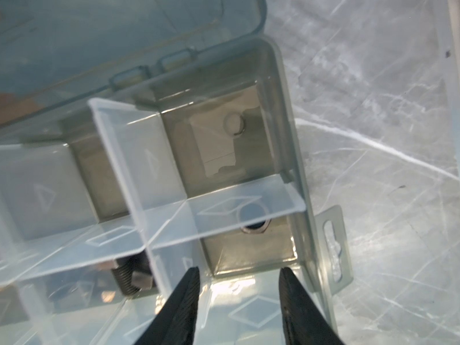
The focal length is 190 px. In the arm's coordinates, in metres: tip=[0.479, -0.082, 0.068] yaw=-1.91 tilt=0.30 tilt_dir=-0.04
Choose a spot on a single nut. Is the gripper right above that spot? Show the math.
Single nut: at (253, 231)
Where the gripper would land: (243, 227)
Offset right in the image ≈ 0.007 m
Offset up in the image ≈ -0.002 m
Image right, in the arm's axes = (cos(yaw), sin(yaw)) = (cos(-1.91), sin(-1.91)) = (-0.333, -0.943)
Image up, in the arm's axes = (-sin(yaw), cos(yaw)) = (0.943, -0.333)
Move = offset right × image right + offset up × image up = 0.007 × (-0.333, -0.943) + (-0.002) × (0.943, -0.333) = (-0.004, -0.006) m
Goal = tip + move = (0.479, -0.082) + (-0.004, -0.006) = (0.475, -0.088) m
Distance to move = √((-0.004)² + (-0.006)²) = 0.007 m
Lined up (within 0.02 m)? 0.007 < 0.02, so yes
